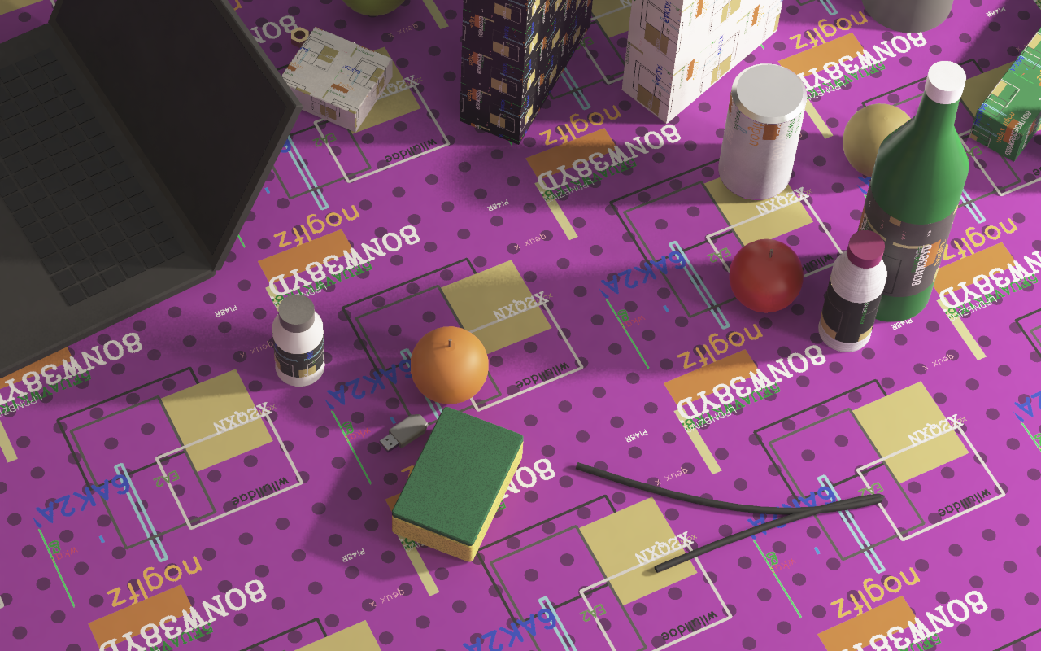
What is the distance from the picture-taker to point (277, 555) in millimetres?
2164

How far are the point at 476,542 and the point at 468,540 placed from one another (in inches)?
0.53

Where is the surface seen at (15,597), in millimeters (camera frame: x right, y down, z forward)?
(-410, 221, 2135)

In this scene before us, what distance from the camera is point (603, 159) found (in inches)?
94.25

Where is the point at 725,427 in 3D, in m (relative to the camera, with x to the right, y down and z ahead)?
(0.175, 0.087, 2.246)

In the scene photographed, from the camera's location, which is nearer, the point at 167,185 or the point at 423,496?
the point at 423,496

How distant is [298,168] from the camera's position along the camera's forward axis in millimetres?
2376

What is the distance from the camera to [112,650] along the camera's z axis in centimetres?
211.3

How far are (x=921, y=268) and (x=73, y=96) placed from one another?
0.780 metres

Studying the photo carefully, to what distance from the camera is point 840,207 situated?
237.4 centimetres

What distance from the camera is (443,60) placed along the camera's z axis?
2448mm

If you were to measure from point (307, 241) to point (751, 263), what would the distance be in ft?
1.295

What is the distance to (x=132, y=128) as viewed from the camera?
7.744ft

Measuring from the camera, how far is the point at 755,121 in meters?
2.276

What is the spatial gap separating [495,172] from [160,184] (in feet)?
0.987

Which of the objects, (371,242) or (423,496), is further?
(371,242)

